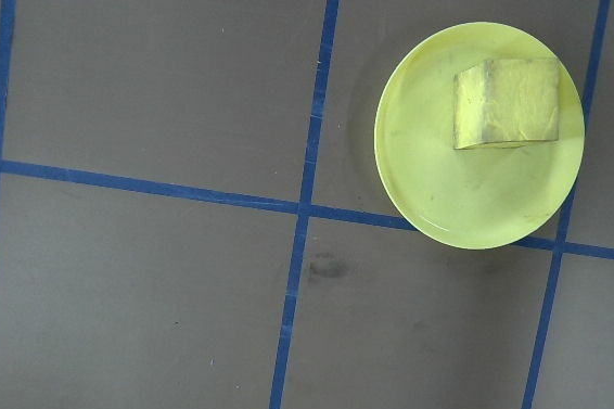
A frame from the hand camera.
the yellow block width (real):
8 cm
depth reading for the yellow block:
37 cm
